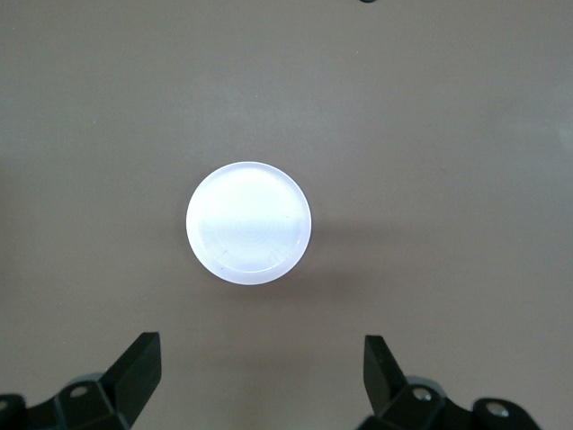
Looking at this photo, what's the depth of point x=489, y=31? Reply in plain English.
The range from the camera to point x=489, y=31 is 0.506 m.
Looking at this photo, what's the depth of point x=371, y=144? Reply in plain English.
The range from the camera to point x=371, y=144 is 0.523 m.
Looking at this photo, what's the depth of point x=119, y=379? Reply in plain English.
The range from the camera to point x=119, y=379 is 0.114 m.
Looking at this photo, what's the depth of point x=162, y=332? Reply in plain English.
The range from the camera to point x=162, y=332 is 0.554 m.
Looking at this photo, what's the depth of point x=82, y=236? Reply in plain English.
The range from the camera to point x=82, y=236 is 0.529 m.
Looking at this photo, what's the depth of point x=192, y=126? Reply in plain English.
The range from the camera to point x=192, y=126 is 0.512 m.
